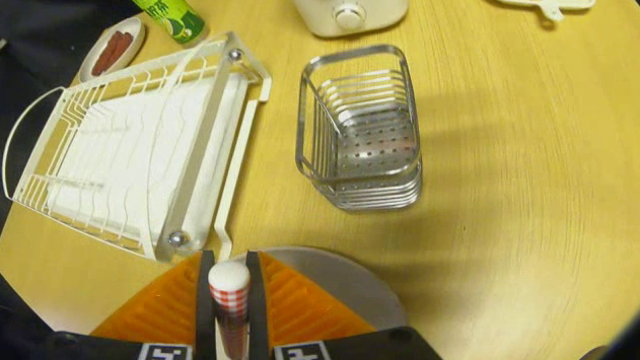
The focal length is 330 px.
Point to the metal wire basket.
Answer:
[359, 128]

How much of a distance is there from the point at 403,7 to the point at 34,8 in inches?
37.81

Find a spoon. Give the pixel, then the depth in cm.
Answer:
(229, 290), 9.8 cm

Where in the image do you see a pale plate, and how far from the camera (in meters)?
(363, 283), 0.236 meters

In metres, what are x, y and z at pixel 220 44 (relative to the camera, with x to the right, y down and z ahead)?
(-0.096, -0.156, 0.296)

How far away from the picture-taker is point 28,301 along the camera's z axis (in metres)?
0.35

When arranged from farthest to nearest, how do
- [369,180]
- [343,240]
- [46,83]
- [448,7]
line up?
[46,83], [448,7], [343,240], [369,180]

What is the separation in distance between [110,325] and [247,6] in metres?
0.52

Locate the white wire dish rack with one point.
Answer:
(144, 153)

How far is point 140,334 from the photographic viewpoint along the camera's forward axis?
0.07 m

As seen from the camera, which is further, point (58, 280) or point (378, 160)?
point (58, 280)

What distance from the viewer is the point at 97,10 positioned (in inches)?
24.02

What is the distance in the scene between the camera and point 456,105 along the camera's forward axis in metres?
0.28

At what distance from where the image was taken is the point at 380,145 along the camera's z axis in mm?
274

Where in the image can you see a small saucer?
(112, 50)

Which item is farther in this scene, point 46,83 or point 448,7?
point 46,83

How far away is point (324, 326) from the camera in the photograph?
0.292ft

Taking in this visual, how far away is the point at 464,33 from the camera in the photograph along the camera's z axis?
0.30 m

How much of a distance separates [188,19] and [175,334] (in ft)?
1.57

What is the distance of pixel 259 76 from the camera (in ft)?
1.18

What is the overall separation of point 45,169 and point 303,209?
0.52m

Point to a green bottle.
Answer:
(159, 1)

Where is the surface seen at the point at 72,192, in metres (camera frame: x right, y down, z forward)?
(-0.367, 0.037, 0.404)
